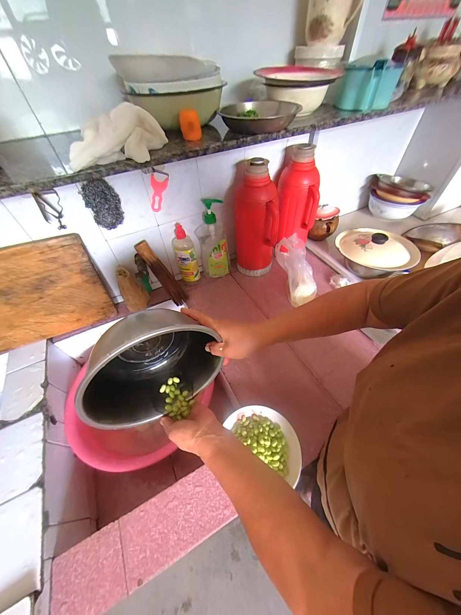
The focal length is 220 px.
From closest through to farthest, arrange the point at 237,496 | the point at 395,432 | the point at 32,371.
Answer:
the point at 395,432, the point at 237,496, the point at 32,371

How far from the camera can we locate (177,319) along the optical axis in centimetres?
38.0

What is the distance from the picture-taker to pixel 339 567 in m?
0.219

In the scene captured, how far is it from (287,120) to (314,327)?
1.311 ft

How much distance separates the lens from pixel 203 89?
41.3 centimetres

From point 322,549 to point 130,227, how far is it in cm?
73.5

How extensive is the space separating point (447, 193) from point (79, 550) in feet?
5.195

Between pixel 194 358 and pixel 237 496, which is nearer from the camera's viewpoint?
pixel 237 496

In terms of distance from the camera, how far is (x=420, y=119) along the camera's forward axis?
32.52 inches

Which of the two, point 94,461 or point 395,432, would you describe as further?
point 94,461

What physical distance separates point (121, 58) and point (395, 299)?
57.4 cm

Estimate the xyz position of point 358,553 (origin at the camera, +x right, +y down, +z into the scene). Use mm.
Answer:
(134, 259, 233)

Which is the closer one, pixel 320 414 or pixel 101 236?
pixel 320 414

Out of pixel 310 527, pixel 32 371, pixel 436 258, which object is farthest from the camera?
pixel 436 258

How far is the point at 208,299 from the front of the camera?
755mm

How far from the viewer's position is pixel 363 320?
0.394m

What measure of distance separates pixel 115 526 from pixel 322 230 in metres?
0.997

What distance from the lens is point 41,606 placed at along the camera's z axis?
34.8 cm

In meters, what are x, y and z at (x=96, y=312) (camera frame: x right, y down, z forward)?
(-0.415, 0.017, 0.684)

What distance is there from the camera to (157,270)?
69.7 cm

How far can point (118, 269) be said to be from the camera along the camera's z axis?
656 mm

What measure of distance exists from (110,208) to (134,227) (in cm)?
9.5

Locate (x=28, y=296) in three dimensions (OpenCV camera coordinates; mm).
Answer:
(-529, -30, 582)
